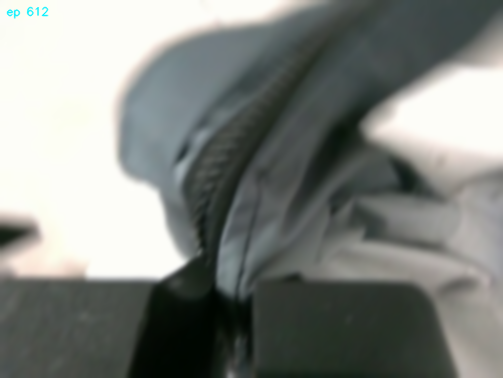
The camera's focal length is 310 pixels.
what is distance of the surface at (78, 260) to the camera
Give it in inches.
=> 28.6 inches.
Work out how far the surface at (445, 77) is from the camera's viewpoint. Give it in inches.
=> 18.5 inches.
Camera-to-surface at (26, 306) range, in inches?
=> 1.3 inches.
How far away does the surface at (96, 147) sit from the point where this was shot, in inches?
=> 25.8 inches.
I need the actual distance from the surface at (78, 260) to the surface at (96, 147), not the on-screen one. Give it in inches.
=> 11.0 inches.
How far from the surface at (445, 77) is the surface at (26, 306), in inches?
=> 22.3 inches.
